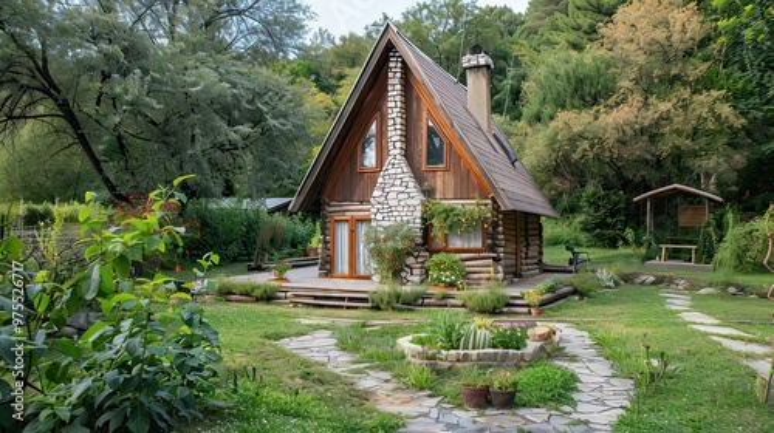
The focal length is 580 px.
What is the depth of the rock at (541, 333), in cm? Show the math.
Edges: (527, 333), (555, 333)
Real span ~ 37.6 cm
Apparent span = 555 - 527 = 28 px
Distance = focal length * real span / apparent span = 580 * 37.6 / 28 = 778.9 cm
